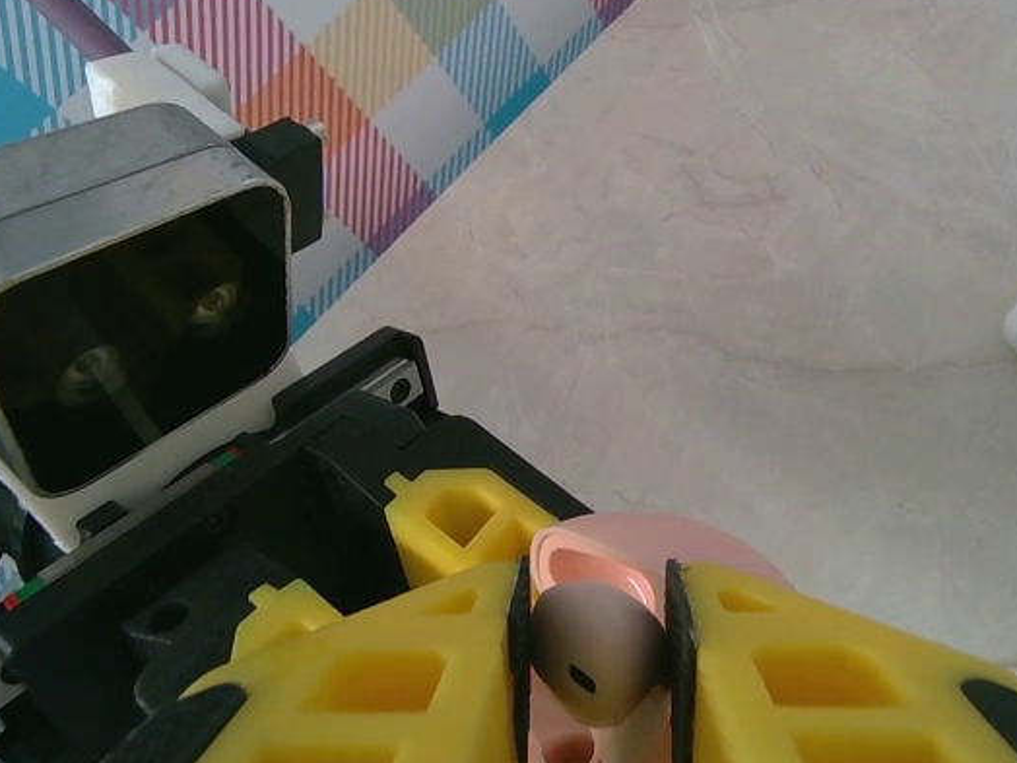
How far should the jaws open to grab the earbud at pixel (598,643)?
Approximately 1.7 cm.
